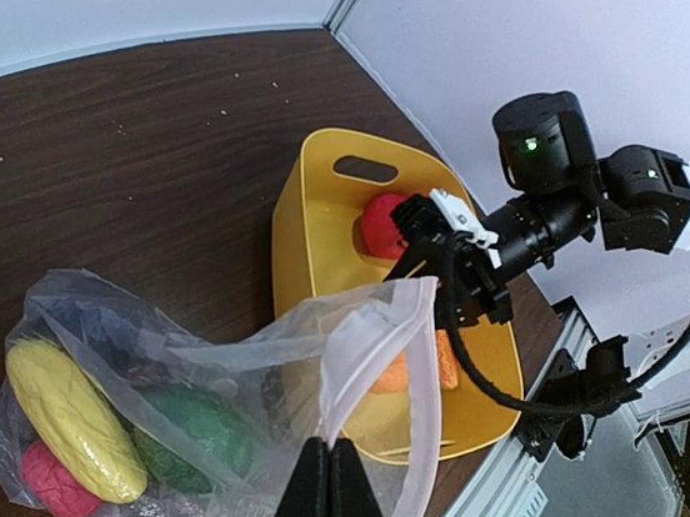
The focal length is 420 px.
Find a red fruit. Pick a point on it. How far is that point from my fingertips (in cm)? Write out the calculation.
Where the fingertips would meet: at (328, 456), depth ≈ 9.3 cm
Red fruit: at (384, 244), depth ≈ 47.1 cm
Forward = object depth − fingertip depth = 47.1 − 9.3 = 37.8 cm
Right of the fingertips ≈ 6.7 cm
Down from the fingertips ≈ -4.7 cm
Total distance = √(forward² + right² + down²) = √(37.8² + 6.7² + (-4.7)²) = 38.7 cm
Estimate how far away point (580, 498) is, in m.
0.455
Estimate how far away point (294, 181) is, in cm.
37.6
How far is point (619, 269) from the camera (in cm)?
58.8
